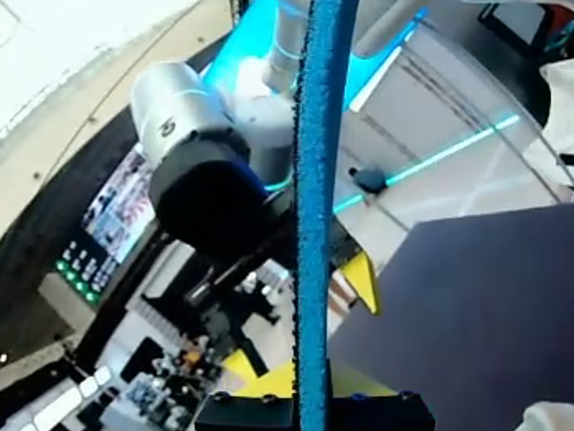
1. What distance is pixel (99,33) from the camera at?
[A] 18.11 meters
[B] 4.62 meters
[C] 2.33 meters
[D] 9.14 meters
B
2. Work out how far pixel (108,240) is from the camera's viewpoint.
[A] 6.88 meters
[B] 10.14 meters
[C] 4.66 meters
A
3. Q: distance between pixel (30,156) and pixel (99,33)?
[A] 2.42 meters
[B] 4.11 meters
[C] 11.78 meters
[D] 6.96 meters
A
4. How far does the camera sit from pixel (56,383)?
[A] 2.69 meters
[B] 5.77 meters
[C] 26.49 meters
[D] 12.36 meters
B
